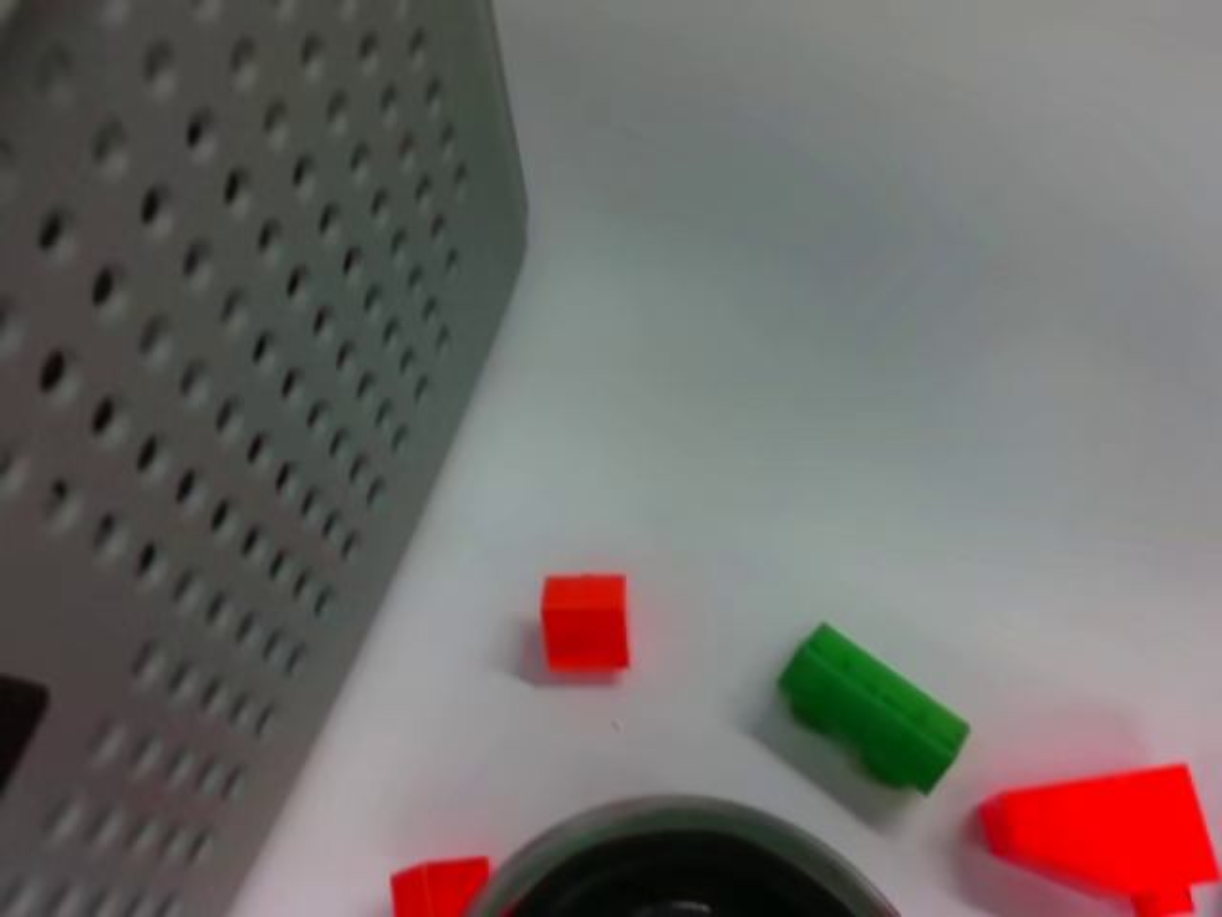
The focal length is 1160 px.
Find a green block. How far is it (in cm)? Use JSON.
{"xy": [873, 709], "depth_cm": 20.3}
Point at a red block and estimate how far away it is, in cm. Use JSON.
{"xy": [587, 619], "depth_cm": 21.3}
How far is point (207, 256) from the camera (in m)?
0.135
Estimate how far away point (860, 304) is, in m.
0.246
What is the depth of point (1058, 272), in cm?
24.4
